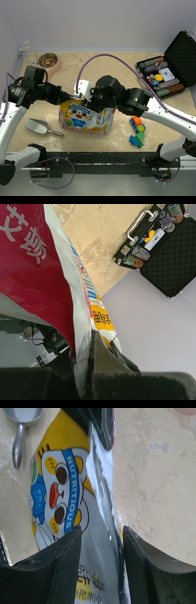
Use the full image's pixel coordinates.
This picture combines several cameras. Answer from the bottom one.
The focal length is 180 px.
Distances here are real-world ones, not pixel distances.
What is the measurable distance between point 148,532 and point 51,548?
15.67 inches

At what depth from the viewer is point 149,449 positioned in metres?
0.477

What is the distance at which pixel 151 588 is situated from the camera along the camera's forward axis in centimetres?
6.1

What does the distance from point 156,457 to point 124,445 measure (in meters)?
0.097

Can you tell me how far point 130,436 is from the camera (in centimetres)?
46.6

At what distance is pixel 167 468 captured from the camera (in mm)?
485

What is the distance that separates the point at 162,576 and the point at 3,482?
41.0 centimetres

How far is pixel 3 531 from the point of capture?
1.246 feet

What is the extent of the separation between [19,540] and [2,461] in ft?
0.574

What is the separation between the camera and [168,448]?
492 millimetres

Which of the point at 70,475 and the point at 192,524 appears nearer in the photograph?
the point at 70,475

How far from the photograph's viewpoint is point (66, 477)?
20.0cm

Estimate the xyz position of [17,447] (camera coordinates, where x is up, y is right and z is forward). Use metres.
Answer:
(0.115, -0.160, 0.356)

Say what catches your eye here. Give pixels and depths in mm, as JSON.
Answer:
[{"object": "bag", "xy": [66, 497], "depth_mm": 203}]

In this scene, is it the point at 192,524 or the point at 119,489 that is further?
the point at 192,524

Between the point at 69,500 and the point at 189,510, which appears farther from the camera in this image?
the point at 189,510

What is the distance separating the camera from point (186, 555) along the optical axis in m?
0.479

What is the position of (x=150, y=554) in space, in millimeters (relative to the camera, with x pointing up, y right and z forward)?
(-24, 26, 86)
